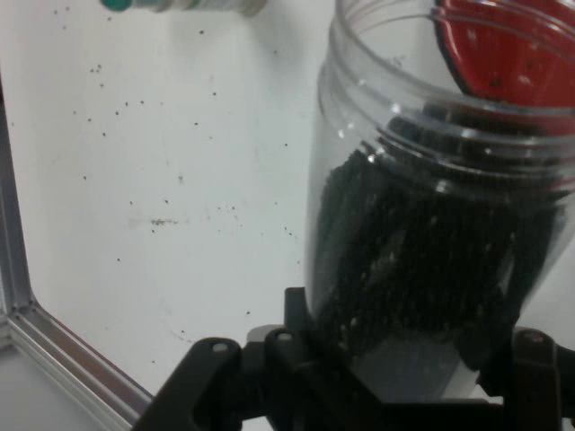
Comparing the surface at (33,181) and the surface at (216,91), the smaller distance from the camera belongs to the surface at (216,91).
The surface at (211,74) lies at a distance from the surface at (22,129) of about 0.324 m.
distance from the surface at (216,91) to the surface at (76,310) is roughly 0.386 m
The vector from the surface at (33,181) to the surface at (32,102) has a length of 0.099 m.
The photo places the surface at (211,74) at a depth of 0.395 m.
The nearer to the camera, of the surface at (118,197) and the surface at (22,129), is the surface at (118,197).
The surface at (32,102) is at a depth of 0.580 m.
